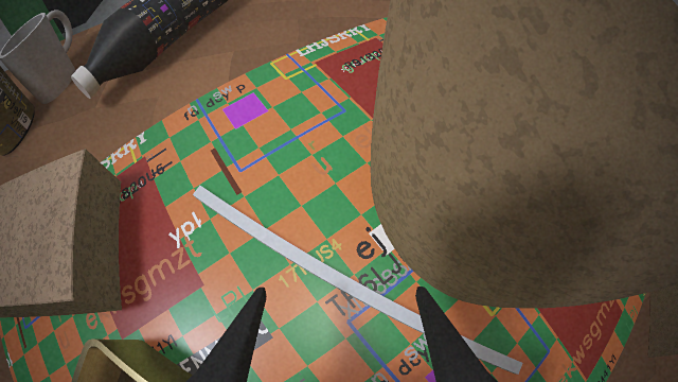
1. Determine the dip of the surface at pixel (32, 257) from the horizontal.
0°.
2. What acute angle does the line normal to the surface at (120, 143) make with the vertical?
1°.
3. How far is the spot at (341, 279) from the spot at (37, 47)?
0.365m.
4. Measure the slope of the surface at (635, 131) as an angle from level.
90°.
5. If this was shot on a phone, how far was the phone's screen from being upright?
65°.
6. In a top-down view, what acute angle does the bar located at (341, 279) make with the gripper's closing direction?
30°.
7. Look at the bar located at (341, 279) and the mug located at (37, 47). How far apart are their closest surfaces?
0.254m.
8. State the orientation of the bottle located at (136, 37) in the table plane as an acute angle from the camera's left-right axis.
63°.
